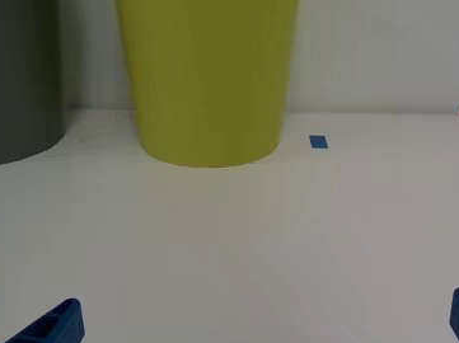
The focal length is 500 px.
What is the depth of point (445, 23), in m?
0.640
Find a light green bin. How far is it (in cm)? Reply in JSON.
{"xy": [205, 42], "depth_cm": 44.4}
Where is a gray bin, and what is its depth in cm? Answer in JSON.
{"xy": [8, 42], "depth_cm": 45.3}
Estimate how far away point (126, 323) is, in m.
0.304
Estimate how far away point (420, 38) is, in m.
0.647
